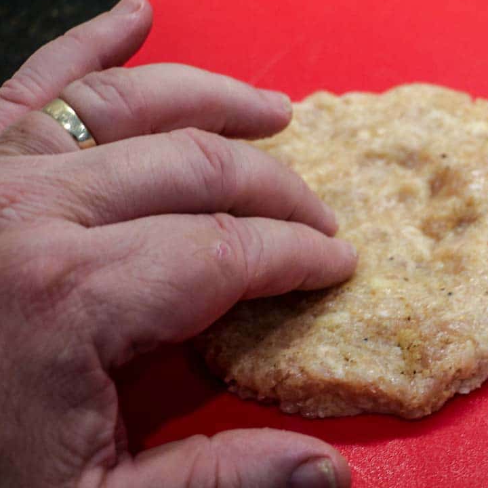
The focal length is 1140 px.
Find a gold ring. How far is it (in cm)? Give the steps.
Location: (70, 122)
Opposite edges: (50, 102), (92, 146)
Apparent span = sqrt((92 - 50)^2 + (146 - 102)^2) = 61 px
Real span ≈ 1.7 cm
Distance = focal length * real span / apparent span = 1140 * 1.7 / 61 = 31.8 cm
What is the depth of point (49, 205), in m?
0.29
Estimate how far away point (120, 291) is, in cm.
28.6
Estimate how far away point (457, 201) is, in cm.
38.5
